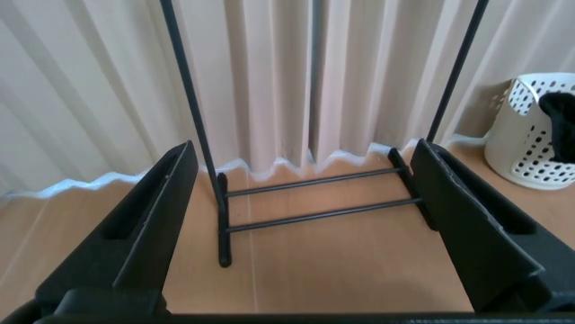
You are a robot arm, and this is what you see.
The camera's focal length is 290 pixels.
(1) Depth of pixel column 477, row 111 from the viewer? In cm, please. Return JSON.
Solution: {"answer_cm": 127.3}
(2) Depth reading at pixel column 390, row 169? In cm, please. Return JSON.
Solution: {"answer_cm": 126.1}
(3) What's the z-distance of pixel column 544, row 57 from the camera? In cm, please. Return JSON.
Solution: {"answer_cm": 112.1}
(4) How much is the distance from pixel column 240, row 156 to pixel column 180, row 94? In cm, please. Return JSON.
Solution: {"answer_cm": 35.8}
